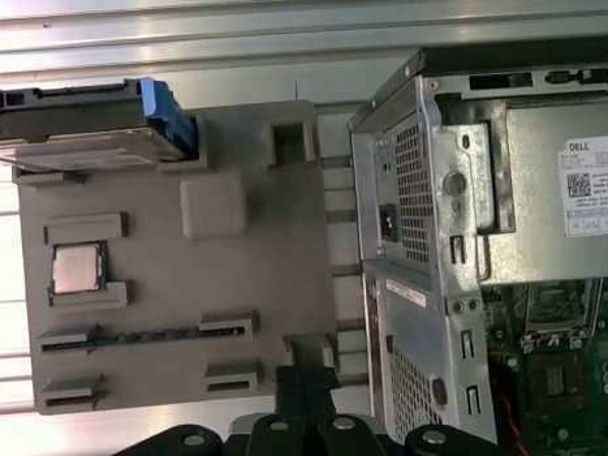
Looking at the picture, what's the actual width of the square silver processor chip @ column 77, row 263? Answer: 0.034m
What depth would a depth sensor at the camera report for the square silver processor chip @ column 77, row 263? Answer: 0.357m
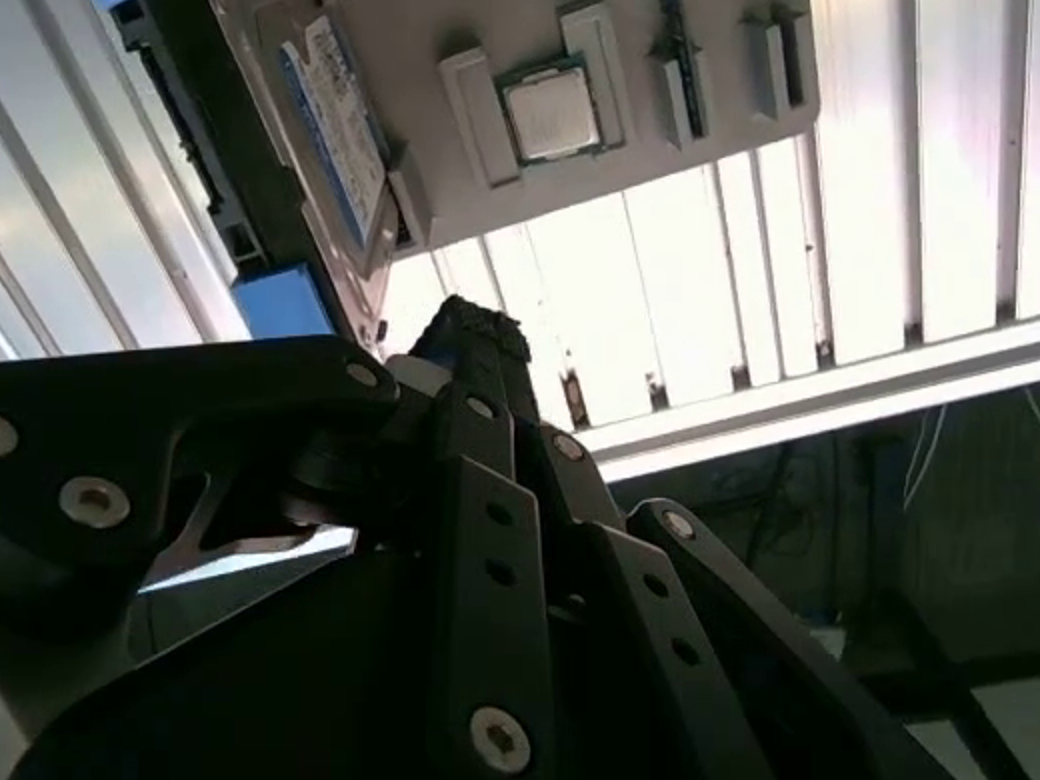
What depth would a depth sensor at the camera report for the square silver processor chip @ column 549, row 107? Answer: 0.307m
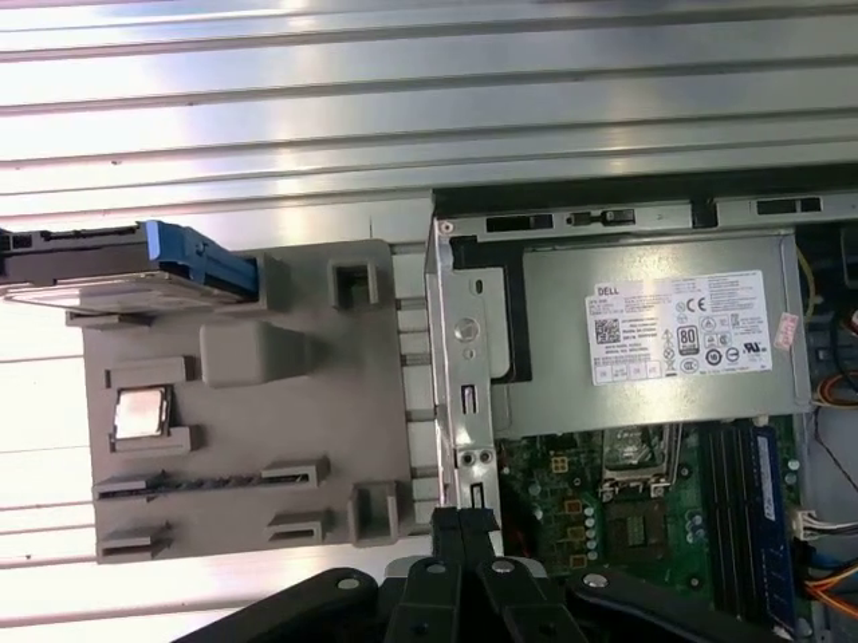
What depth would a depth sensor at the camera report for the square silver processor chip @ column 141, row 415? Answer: 0.354m
